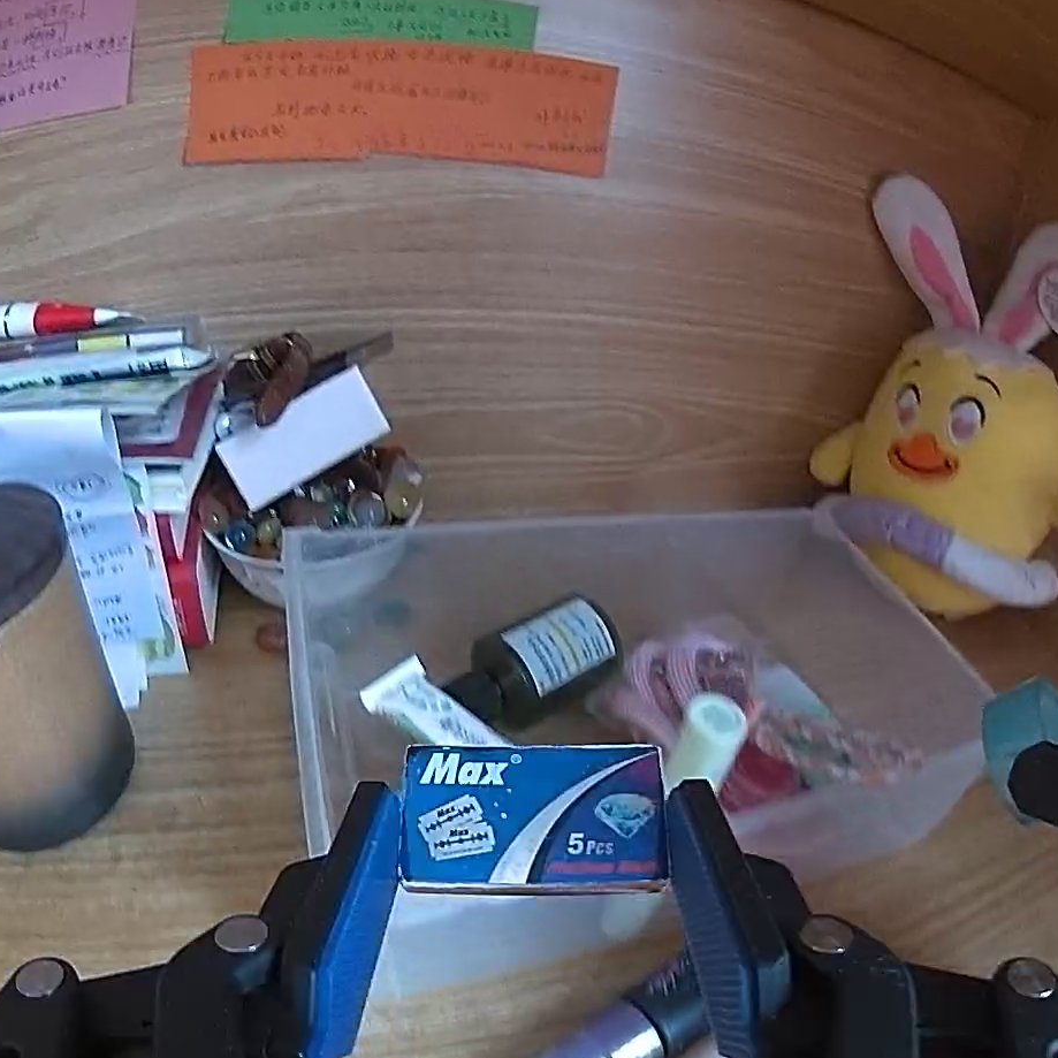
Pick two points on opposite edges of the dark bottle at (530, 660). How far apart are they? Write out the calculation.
Physical size ≈ 3.6 cm
Edge pixels: (511, 627), (557, 705)
Size in the image = √((557 - 511)² + (705 - 627)²) = 91 px
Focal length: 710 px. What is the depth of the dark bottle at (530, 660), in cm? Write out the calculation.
Depth = focal length · physical size / size in the image = 710 · 3.6 / 91 = 28.1 cm
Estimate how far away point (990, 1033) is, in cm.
5.7
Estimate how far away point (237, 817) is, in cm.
24.5
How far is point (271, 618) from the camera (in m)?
0.332
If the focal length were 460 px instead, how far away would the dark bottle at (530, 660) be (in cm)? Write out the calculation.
Depth = focal length · physical size / size in the image = 460 · 3.6 / 91 = 18.2 cm
